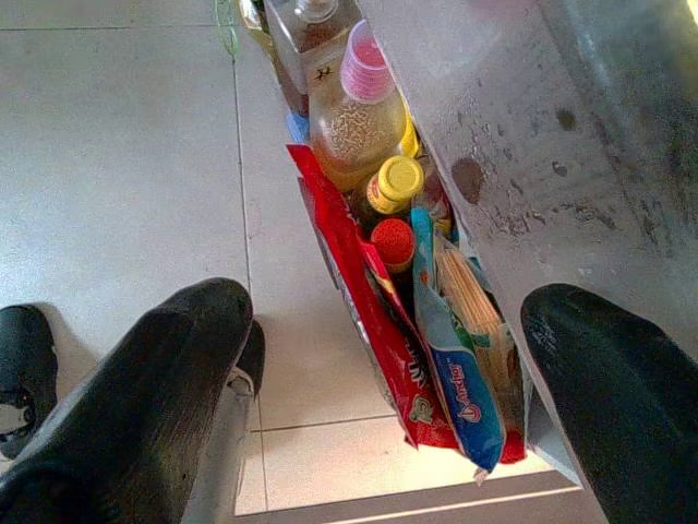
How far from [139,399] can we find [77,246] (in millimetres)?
644

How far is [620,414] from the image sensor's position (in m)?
0.069

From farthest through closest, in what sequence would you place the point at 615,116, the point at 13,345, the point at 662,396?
the point at 13,345
the point at 615,116
the point at 662,396

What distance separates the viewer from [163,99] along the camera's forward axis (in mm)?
619

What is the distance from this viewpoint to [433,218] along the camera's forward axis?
40.2 centimetres

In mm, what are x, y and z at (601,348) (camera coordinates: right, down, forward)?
(42, 15, 73)

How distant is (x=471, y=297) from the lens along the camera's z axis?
0.365 m

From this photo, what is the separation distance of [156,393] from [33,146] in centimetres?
69.6

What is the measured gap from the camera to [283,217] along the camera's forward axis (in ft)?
2.067

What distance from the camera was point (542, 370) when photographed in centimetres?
9.6

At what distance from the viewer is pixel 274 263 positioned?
2.068 ft

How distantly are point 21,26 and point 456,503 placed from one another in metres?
0.902

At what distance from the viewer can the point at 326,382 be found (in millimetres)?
635

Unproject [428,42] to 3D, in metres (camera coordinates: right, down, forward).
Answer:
(0.024, -0.066, 0.134)

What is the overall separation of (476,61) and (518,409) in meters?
0.334

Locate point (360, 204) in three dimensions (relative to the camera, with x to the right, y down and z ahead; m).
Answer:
(0.010, -0.051, 0.429)

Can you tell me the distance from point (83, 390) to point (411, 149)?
1.198ft

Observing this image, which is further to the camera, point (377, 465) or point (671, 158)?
point (377, 465)

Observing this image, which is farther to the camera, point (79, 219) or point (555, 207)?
point (79, 219)

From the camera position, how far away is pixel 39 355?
58.7 centimetres

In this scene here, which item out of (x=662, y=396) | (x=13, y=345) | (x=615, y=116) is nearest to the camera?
(x=662, y=396)

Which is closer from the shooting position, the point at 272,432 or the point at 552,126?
the point at 552,126

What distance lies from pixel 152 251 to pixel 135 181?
0.328 feet
